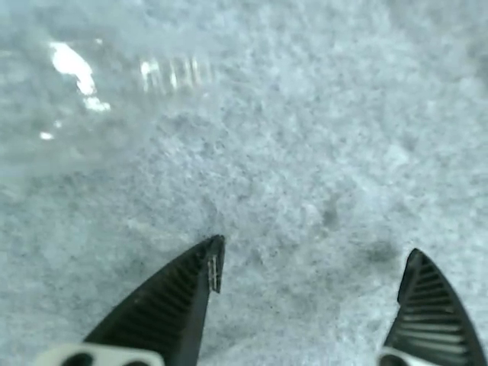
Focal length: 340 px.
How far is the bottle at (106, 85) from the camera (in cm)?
9.9
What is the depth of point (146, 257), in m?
0.124
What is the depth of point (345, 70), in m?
0.098
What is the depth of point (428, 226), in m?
0.117
